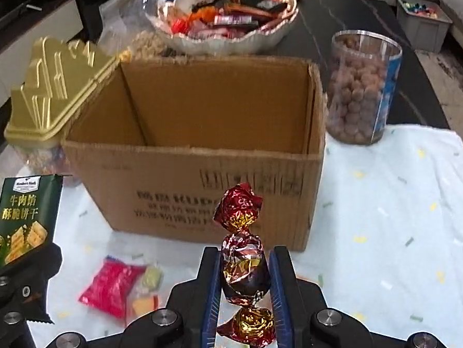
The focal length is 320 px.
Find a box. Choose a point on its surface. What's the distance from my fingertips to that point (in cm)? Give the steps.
Where the fingertips would meet: at (247, 258), depth ≈ 12.9 cm
Box: at (166, 134), depth ≈ 43.7 cm
Forward = object depth - fingertip depth = 43.7 - 12.9 = 30.8 cm
Right of the fingertips ≈ -11.1 cm
Down from the fingertips ≈ -8.6 cm
Distance = sqrt(forward^2 + right^2 + down^2) = sqrt(30.8^2 + (-11.1)^2 + (-8.6)^2) = 33.8 cm
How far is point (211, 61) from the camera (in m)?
0.35
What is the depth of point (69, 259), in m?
0.35
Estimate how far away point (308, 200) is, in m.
0.27
